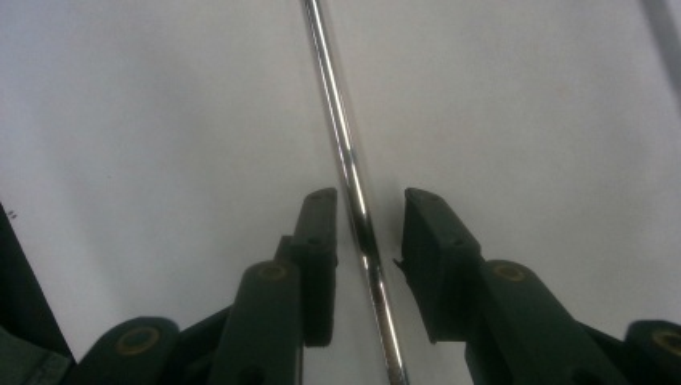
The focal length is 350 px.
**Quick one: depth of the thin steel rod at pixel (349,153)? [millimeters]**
About 116 mm.

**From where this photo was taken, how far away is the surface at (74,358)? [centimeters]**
About 12.3 cm.

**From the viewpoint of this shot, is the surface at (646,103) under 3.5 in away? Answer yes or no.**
No.

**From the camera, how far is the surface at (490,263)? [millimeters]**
About 69 mm.

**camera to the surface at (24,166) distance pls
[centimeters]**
About 11.9 cm.

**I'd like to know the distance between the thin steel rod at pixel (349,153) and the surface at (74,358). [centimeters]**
About 12.1 cm.

